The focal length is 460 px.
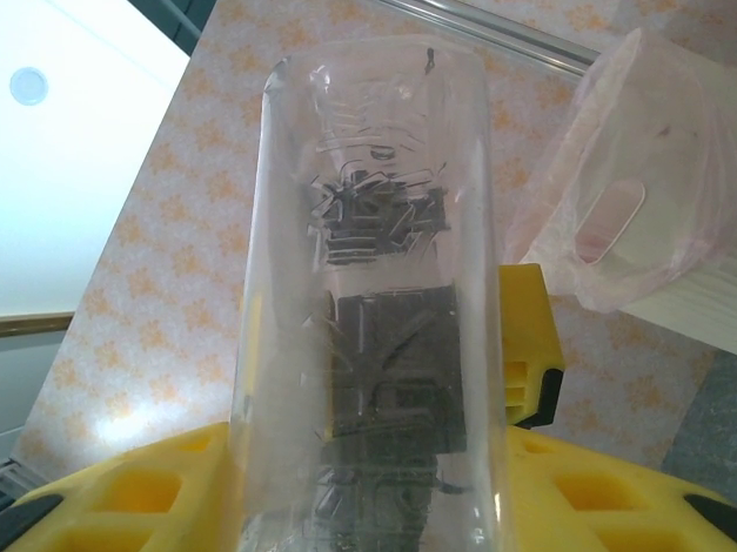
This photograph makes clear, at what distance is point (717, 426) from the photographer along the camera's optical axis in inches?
21.06

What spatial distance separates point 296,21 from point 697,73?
59.8 cm

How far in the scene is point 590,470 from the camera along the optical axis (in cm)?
7.1

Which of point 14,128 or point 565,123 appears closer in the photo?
point 565,123

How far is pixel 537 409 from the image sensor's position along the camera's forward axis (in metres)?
0.148

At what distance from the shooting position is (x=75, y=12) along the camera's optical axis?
3.554ft

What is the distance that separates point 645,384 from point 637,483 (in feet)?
2.309

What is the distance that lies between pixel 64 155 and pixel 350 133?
1347 millimetres

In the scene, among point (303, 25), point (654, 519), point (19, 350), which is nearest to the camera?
point (654, 519)

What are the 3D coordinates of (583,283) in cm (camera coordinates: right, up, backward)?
(20.1, -0.7, -42.7)

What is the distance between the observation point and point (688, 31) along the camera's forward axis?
54.6 centimetres

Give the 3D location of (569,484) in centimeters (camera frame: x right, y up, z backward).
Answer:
(3.0, -3.1, -6.8)

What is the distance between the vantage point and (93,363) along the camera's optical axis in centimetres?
78.8

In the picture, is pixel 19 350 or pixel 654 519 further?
pixel 19 350

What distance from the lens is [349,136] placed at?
0.092 meters

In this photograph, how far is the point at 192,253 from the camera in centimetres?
76.0

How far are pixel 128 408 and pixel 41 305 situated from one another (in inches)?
26.13
